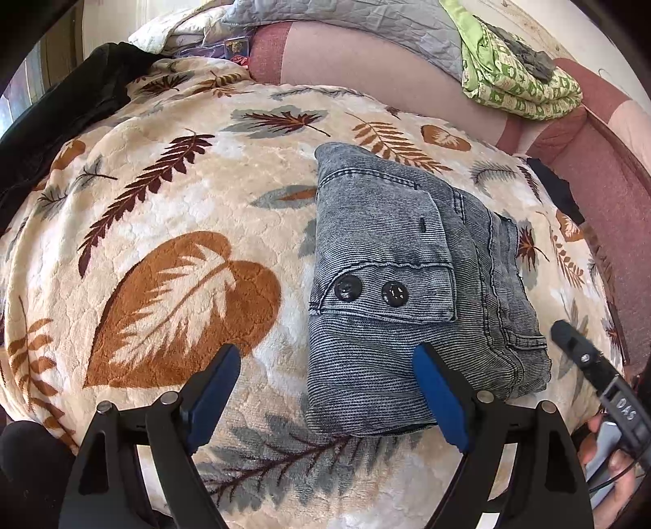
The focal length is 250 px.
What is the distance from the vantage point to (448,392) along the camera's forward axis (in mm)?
75

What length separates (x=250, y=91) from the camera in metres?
0.37

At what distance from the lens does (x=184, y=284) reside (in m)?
0.16

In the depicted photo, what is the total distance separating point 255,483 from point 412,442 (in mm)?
102

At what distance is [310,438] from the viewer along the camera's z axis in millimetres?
124

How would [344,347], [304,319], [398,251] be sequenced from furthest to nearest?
[304,319] → [398,251] → [344,347]

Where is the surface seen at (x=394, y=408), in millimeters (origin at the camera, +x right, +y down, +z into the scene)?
(31, 58, 98)

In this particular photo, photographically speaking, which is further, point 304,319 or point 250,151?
point 250,151

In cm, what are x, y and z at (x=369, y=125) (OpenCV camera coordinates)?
(7.3, -25.1, 34.8)

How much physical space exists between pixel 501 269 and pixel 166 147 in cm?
38.8

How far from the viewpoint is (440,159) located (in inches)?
13.37

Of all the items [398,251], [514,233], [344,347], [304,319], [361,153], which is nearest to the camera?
[344,347]

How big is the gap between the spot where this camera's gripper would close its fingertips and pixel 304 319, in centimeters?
3.7

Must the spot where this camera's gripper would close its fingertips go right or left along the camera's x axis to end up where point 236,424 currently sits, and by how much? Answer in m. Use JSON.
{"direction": "left", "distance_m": 0.050}

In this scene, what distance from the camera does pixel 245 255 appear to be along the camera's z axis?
18.0cm

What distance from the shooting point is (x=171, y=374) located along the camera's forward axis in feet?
0.41

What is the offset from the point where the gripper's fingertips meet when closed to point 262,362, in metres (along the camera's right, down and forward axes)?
(-0.037, 0.015, 0.012)

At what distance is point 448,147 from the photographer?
1.249 feet

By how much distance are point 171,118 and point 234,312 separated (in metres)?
0.33

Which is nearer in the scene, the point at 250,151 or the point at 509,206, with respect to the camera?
the point at 250,151

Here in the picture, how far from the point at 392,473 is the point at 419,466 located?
20 mm

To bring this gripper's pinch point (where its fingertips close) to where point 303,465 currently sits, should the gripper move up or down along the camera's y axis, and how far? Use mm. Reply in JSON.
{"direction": "down", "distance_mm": 74}

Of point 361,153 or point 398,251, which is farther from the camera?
point 361,153

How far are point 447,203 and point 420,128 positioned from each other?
326 millimetres

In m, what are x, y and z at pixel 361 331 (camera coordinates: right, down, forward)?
(0.018, 0.024, 0.117)

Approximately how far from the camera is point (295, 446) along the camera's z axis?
12.1 cm

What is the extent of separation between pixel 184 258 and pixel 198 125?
0.24m
